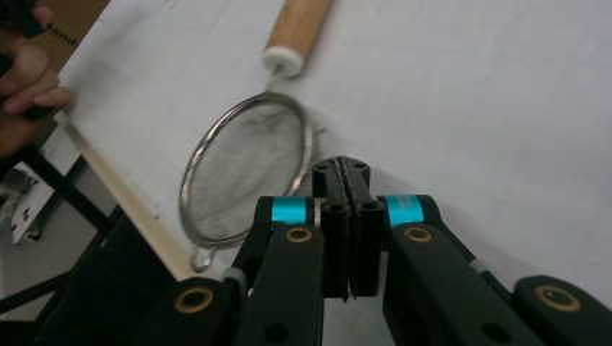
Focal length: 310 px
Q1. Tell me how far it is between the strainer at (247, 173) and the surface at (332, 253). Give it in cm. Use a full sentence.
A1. A straight line from the strainer at (247, 173) to the surface at (332, 253) would be 7.7 cm long.

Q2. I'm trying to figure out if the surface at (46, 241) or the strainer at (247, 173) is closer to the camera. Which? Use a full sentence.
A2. Looking at the surface at (46, 241) and the strainer at (247, 173), what sits nearer the lens is the strainer at (247, 173).

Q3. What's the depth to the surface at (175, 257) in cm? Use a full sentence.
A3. The camera is separated from the surface at (175, 257) by 14.8 cm.

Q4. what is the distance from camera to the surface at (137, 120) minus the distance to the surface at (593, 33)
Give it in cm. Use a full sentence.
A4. Relative to the surface at (593, 33), the surface at (137, 120) is further back by 13.9 cm.

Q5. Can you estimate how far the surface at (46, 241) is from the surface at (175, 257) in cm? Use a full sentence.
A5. The real-world distance between the surface at (175, 257) and the surface at (46, 241) is approximately 196.1 cm.

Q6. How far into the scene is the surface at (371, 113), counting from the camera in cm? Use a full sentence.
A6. The distance from the camera to the surface at (371, 113) is 12.2 cm.

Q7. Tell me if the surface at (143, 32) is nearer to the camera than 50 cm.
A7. Yep.

